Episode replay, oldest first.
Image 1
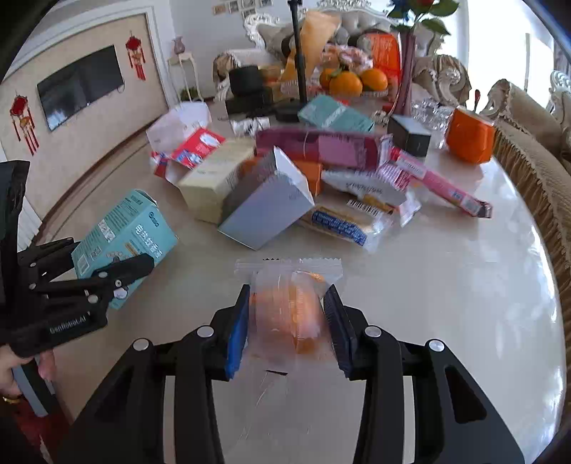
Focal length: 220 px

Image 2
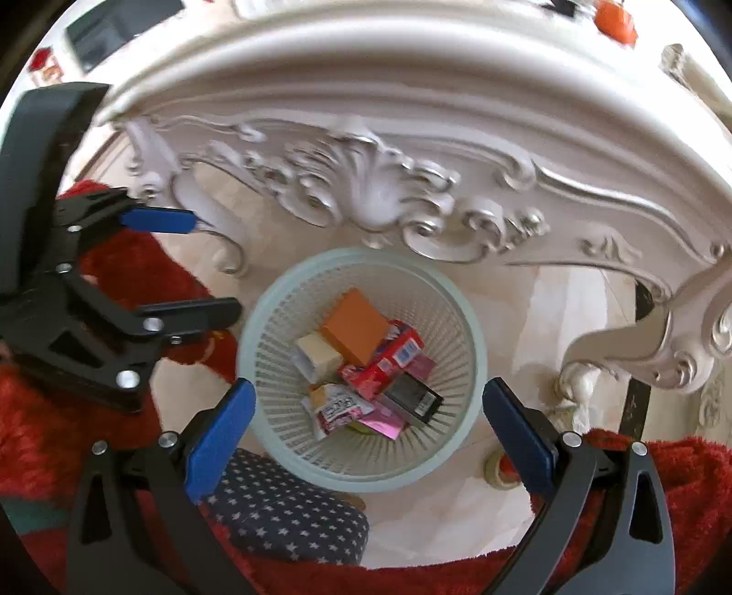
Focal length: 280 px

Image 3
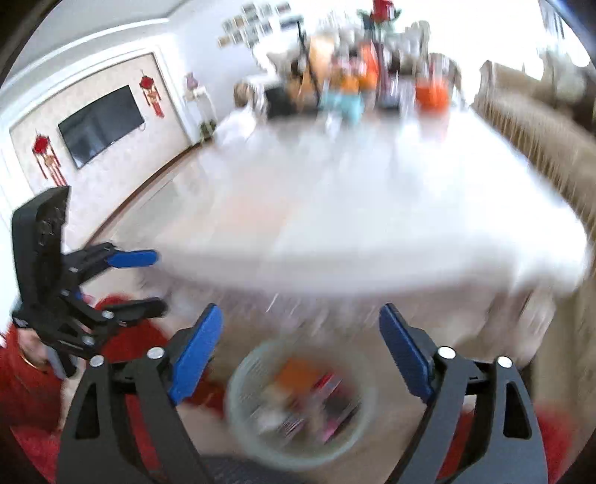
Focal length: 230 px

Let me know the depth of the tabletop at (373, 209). ~8.2 in.
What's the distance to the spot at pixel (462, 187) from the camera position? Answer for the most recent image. ~7.7 in.
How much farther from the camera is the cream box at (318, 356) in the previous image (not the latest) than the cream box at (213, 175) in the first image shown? 5.9 in.
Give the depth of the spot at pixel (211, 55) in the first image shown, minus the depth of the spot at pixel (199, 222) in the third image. 77.1 in.
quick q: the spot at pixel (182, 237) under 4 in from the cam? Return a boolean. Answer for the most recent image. False
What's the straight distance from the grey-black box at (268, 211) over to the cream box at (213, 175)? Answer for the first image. ~2.9 in.
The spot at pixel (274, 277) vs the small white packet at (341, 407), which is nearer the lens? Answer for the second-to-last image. The small white packet at (341, 407).
